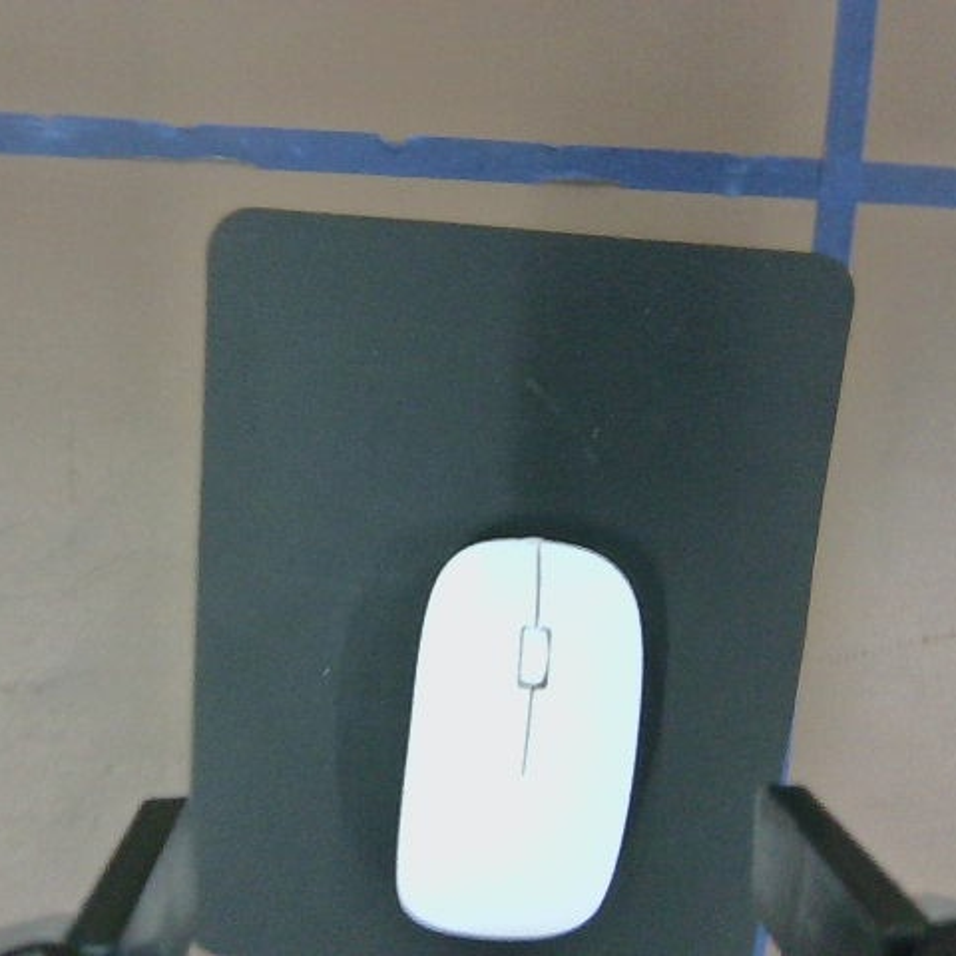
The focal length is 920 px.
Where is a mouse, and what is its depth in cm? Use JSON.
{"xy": [518, 777], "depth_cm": 22.9}
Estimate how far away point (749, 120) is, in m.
0.226
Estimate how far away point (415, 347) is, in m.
0.234
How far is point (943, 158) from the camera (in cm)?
22.9
